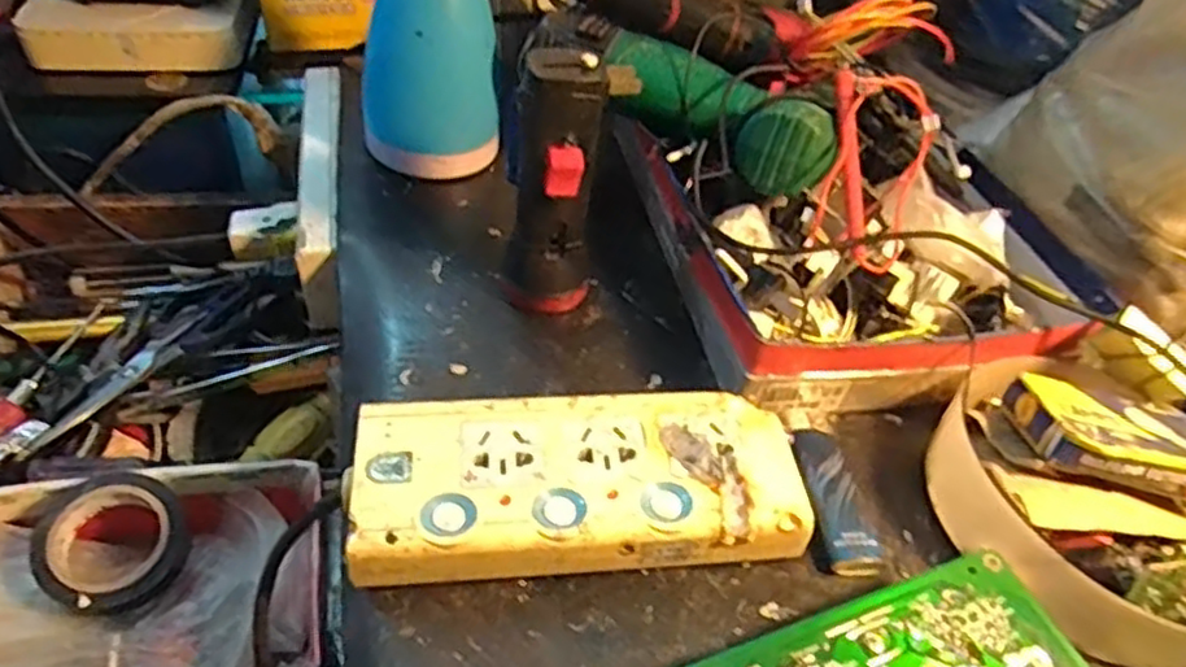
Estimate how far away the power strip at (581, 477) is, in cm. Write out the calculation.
Edges: (346, 497), (801, 477)
Physical size ≈ 18.5 cm
Size in the image = sqrt((801 - 346)^2 + (497 - 477)^2) = 455 px
Focal length ≈ 810 px
Depth = focal length * physical size / size in the image = 810 * 18.5 / 455 = 32.9 cm
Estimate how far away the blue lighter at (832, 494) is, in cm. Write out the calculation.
Edges: (816, 430), (860, 576)
Physical size ≈ 6.5 cm
Size in the image = sqrt((860 - 816)^2 + (576 - 430)^2) = 152 px
Depth = focal length * physical size / size in the image = 810 * 6.5 / 152 = 34.6 cm
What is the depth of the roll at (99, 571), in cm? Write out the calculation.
Edges: (30, 543), (190, 543)
Physical size ≈ 7.7 cm
Size in the image = 190 - 30 = 160 px
Depth = focal length * physical size / size in the image = 810 * 7.7 / 160 = 39.0 cm
